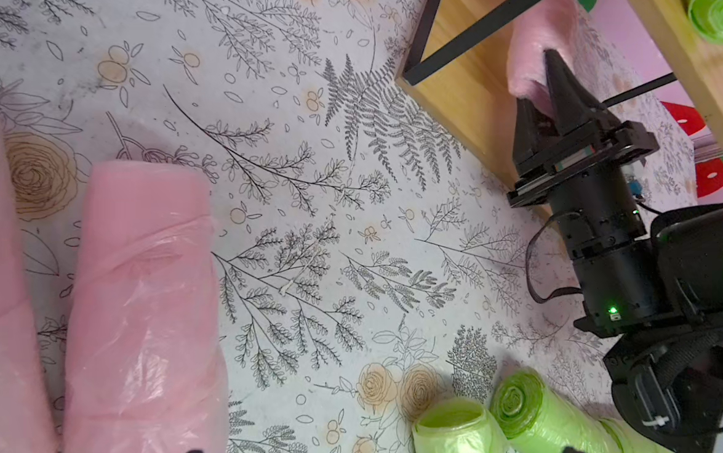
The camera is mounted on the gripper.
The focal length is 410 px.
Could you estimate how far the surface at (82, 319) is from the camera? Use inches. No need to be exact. 7 in
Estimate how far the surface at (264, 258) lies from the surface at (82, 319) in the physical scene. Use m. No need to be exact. 0.10 m
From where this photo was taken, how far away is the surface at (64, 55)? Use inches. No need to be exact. 9 in
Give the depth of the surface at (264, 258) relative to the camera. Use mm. 253 mm
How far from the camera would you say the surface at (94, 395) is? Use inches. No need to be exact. 7 in
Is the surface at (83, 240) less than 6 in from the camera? no
